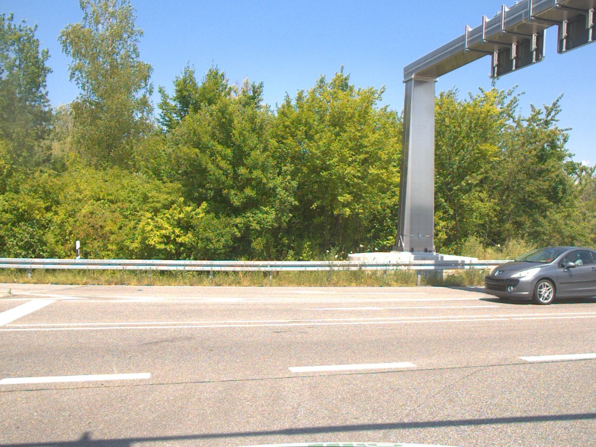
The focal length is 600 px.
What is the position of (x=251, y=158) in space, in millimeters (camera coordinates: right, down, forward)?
(-1662, -2231, 21851)

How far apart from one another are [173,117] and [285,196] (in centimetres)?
859

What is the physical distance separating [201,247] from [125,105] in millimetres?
12275

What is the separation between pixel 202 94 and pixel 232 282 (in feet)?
32.4

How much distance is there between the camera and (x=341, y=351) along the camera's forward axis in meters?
7.81

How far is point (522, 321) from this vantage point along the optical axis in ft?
35.8

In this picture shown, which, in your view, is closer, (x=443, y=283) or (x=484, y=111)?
(x=443, y=283)

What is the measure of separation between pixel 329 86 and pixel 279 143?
11.5 ft

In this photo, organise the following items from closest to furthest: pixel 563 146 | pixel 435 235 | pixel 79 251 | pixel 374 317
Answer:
1. pixel 374 317
2. pixel 79 251
3. pixel 435 235
4. pixel 563 146

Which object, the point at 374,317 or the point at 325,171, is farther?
the point at 325,171

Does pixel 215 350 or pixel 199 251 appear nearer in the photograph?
pixel 215 350

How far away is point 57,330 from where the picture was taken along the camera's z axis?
9307mm

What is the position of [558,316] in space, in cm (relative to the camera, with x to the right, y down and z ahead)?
(512, 175, 1164)

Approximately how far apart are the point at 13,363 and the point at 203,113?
56.4ft

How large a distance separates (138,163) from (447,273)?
16.9m

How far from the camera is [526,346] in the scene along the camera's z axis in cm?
816

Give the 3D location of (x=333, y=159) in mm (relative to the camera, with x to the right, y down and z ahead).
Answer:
(1348, -2286, 22535)

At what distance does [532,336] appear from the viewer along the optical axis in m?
9.09

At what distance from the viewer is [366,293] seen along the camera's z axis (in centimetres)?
1707

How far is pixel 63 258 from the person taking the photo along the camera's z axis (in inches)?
887

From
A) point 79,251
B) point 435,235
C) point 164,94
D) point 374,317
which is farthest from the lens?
point 435,235

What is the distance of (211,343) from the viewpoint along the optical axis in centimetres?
825

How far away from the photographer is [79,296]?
595 inches
